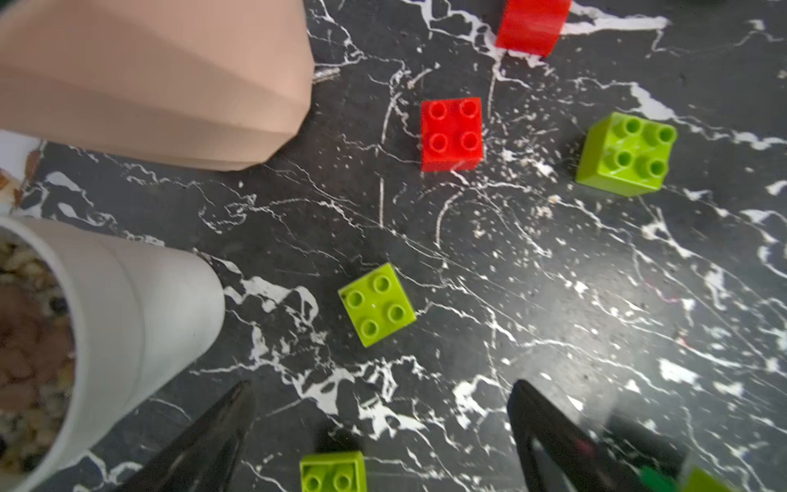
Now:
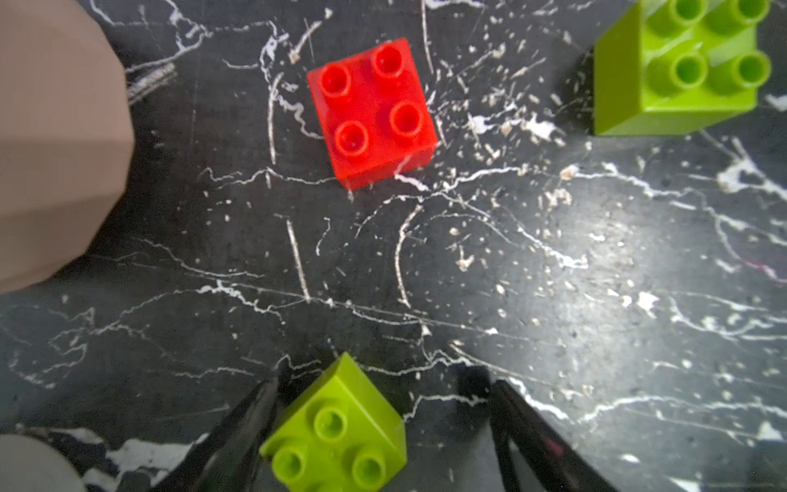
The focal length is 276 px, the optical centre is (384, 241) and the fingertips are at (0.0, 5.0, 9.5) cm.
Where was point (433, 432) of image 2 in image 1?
[434, 325]
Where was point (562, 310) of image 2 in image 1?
[528, 278]
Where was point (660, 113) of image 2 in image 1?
[607, 178]
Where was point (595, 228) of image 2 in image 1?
[561, 236]
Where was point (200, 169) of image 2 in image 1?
[338, 133]
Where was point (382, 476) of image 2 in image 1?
[403, 319]
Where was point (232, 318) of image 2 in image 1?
[334, 224]
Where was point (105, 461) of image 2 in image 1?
[239, 284]
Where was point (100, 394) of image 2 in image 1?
[246, 245]
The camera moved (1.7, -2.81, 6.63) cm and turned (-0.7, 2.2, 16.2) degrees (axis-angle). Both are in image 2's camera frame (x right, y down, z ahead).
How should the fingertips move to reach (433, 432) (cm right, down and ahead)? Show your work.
Match in image 1: (434, 325)
Lens distortion: small
Corrected for the turn = (434, 325) rotated by (0.7, -2.2, -16.2) degrees = (444, 305)
Parallax in y = 305 − 432 = -127 px
Pixels from centre = 305 − 241 = 64 px
Depth = (focal length × move down − pixels from centre × move ahead) ÷ parallax = (276 × (-2.81) − 64 × 6.63) ÷ (-127) = (-775.56 − 424.32) ÷ (-127) = -1199.88 ÷ (-127) = 9.4 cm
Right of the camera ≈ 1.7 cm
Down from the camera ≈ 6.2 cm
Offset = (right, down, depth) − fingertips = (1.7, 6.2, 9.4) − (0.0, 5.0, 9.5) = (1.7, 1.2, -0.1) cm
Would closing now pinch that exact spot? yes
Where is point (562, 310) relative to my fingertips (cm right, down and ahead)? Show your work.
Match in image 1: (528, 278)
Lens distortion: small
Corrected for the turn = (528, 278) rotated by (0.7, -2.2, -16.2) degrees = (519, 235)
Parallax in y = 235 − 310 = -75 px
Pixels from centre = 235 − 241 = -6 px
Depth = (focal length × move down − pixels from centre × move ahead) ÷ parallax = (276 × (-2.81) − (-6) × 6.63) ÷ (-75) = (-775.56 − (-39.78)) ÷ (-75) = -735.78 ÷ (-75) = 9.8 cm
Right of the camera ≈ 6.4 cm
Down from the camera ≈ 2.3 cm
Offset = (right, down, depth) − fingertips = (6.4, 2.3, 9.8) − (0.0, 5.0, 9.5) = (6.4, -2.7, 0.3) cm
Would closing now pinch that exact spot? no
